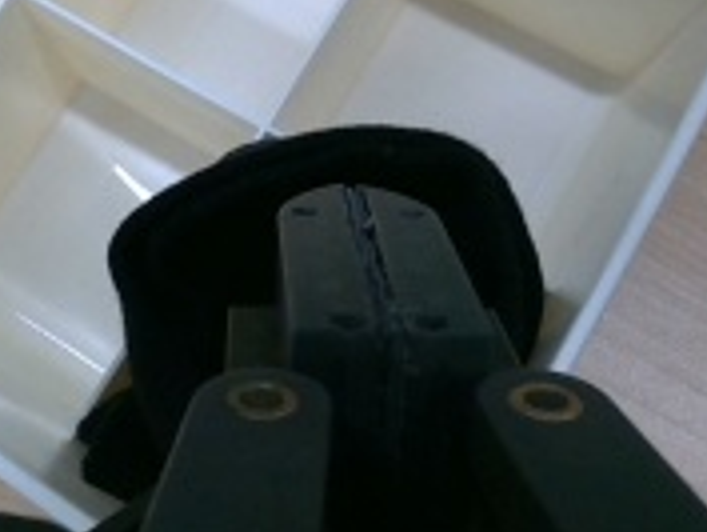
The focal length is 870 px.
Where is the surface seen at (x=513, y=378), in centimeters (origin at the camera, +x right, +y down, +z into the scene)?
(1.4, 0.9, 7.7)

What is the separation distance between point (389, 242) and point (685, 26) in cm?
10.6

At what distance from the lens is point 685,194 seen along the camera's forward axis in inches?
7.93

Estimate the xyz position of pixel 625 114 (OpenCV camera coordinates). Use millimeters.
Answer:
(60, -34, 197)

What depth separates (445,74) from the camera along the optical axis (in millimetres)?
203

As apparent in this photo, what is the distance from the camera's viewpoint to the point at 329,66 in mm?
172

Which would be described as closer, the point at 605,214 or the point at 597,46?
the point at 605,214

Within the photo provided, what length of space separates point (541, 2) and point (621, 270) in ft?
0.292

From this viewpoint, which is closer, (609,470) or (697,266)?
(609,470)

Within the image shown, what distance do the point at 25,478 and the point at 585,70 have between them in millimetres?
149

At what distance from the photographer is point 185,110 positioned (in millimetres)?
171

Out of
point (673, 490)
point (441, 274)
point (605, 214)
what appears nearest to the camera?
point (673, 490)

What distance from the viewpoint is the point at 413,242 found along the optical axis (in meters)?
0.095

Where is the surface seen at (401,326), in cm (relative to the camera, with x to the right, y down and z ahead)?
(0.4, 0.5, 8.0)

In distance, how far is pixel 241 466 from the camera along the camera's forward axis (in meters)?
0.064

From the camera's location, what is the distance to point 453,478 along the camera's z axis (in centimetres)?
8.1

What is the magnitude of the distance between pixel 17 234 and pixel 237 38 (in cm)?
7.0

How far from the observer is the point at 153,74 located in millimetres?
158

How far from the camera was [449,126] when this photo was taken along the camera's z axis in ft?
0.659

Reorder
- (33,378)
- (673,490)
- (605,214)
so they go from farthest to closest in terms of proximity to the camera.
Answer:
1. (33,378)
2. (605,214)
3. (673,490)

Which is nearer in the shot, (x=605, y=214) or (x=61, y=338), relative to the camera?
(x=605, y=214)

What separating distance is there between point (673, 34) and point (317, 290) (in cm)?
12.2
